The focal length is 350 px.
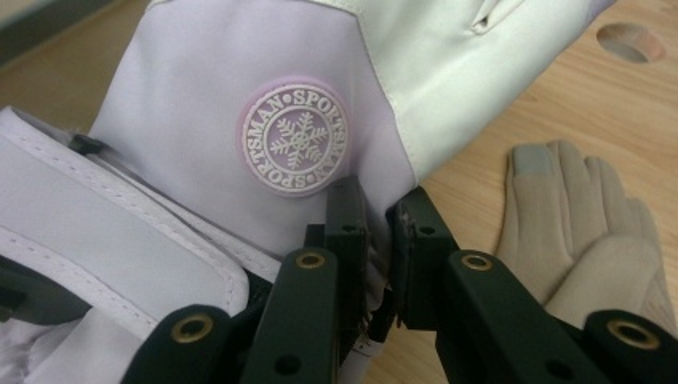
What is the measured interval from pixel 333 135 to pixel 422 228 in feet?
0.118

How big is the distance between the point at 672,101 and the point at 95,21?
1.237 feet

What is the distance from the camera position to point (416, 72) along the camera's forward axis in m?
0.097

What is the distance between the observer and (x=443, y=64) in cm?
9.6

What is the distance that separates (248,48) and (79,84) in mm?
175

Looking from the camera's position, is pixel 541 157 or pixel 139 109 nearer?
pixel 139 109

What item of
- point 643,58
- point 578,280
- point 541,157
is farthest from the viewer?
point 643,58

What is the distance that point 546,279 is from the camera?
0.173m

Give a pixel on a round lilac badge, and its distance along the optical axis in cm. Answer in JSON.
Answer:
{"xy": [296, 136], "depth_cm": 9.5}

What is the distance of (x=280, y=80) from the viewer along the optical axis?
0.092m

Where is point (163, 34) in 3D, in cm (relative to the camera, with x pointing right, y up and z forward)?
(-4.7, 4.2, 9.3)

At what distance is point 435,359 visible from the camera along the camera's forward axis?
16.6 centimetres

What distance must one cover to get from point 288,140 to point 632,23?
348mm

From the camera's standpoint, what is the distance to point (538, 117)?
240 mm

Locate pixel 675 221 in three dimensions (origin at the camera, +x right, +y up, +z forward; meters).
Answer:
(0.194, -0.017, 0.199)

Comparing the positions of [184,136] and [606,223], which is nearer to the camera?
[184,136]

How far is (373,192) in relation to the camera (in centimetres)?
10.1

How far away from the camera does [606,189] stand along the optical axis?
196mm
